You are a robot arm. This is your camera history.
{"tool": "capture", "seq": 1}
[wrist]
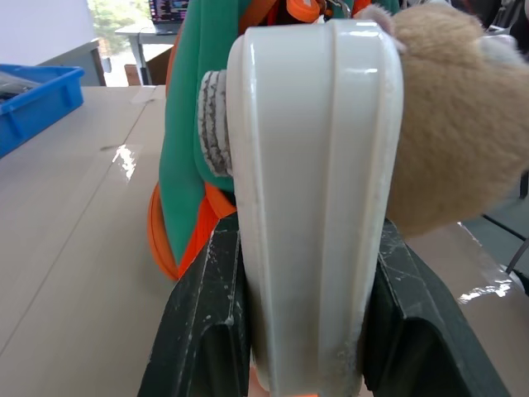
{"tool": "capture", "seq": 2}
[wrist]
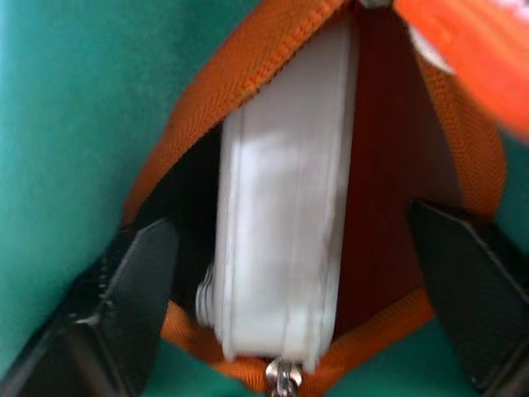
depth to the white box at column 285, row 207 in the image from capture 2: 79 mm.
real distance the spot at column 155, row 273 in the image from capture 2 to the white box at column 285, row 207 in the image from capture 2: 34 mm.
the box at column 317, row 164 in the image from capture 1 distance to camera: 55 mm.
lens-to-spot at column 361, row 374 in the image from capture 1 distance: 68 mm.
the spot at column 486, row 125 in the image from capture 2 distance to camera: 68 mm.
